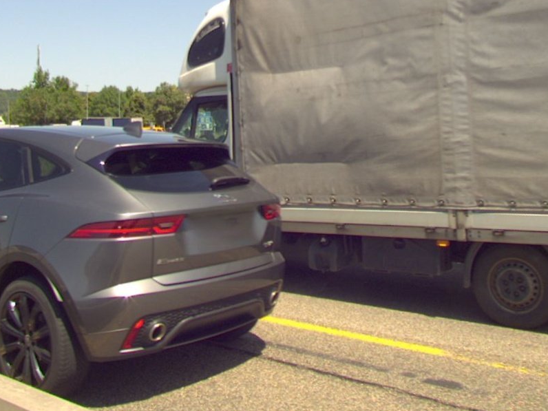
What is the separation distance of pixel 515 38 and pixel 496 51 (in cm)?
18

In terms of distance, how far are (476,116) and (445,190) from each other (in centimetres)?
62

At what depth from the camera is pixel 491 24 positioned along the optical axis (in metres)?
5.35

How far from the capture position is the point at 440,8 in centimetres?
562

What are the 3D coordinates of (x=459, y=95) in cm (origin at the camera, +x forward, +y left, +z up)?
(552, -147, 86)

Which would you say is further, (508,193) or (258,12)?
(258,12)

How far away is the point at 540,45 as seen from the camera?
516 cm

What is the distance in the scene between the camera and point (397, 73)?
229 inches

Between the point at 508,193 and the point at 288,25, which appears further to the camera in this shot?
the point at 288,25

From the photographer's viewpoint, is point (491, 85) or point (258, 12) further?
point (258, 12)

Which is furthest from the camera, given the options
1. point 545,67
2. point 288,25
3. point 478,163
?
point 288,25

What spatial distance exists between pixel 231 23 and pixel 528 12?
3008mm

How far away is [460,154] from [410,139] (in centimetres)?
44

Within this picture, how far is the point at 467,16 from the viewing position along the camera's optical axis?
17.8ft

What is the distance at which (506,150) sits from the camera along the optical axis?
5389 millimetres

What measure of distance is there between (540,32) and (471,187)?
1262 mm

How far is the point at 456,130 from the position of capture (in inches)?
220

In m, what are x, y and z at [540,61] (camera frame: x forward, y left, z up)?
(5.16, -1.97, 1.05)

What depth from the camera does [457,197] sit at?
5.65 metres

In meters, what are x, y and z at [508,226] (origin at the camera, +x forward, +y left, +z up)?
(5.46, -1.79, -0.14)

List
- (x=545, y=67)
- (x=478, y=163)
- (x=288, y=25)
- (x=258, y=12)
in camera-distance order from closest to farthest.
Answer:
(x=545, y=67) < (x=478, y=163) < (x=288, y=25) < (x=258, y=12)

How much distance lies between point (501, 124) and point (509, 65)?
445 millimetres

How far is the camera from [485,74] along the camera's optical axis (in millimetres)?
5382
